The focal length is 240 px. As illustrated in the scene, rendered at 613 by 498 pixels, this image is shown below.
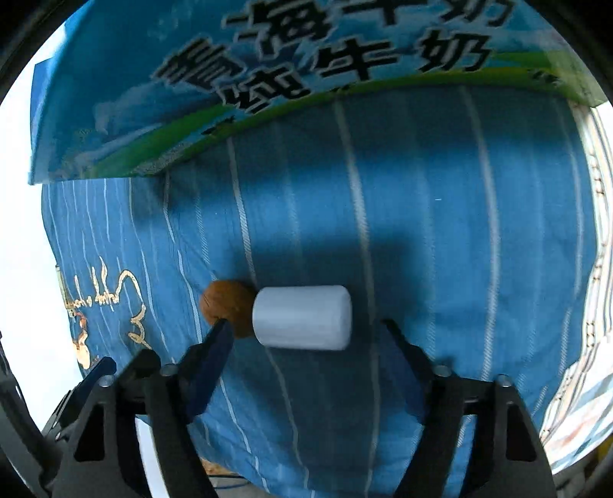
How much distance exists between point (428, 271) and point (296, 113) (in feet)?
0.318

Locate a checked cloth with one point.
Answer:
[575,414]

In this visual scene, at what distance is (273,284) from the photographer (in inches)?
5.03

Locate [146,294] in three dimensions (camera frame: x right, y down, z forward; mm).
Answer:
(-151, 34, 188)

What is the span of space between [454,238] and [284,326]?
0.282 ft

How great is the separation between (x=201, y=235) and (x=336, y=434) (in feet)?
0.566

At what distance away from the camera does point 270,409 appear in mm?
159

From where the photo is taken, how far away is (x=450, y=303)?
9.5 cm

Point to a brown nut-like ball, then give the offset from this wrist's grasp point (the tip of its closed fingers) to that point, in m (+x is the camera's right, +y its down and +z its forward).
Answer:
[226,308], offset (-0.044, -0.009, -0.007)

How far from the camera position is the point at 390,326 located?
98 mm

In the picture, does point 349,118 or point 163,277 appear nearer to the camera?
point 349,118

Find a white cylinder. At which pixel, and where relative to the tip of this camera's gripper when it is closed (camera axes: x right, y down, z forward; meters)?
[303,317], offset (-0.002, -0.011, -0.028)

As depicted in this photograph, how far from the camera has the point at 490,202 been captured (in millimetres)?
77

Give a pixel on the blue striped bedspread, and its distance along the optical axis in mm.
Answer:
(422,215), 92 mm

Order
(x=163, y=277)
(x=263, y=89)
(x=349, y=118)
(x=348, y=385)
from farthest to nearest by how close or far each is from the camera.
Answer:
(x=163, y=277) > (x=348, y=385) > (x=349, y=118) > (x=263, y=89)

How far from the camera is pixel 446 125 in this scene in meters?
0.077

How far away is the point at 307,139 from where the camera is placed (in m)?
0.102

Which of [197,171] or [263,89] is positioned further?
[197,171]

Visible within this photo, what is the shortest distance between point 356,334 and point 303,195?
7.5cm

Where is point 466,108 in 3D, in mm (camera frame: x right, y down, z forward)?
(73, -67, 70)

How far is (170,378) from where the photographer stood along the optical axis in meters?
0.064
